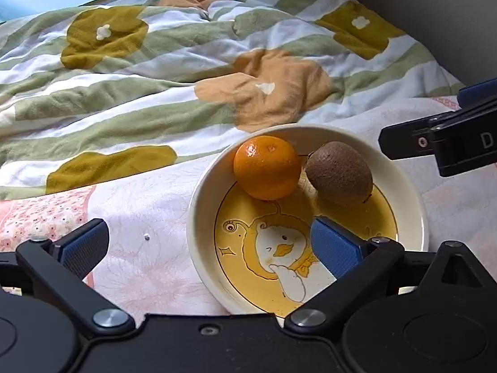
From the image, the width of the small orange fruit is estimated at 59 mm.
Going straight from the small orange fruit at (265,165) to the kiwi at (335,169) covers 60 mm.
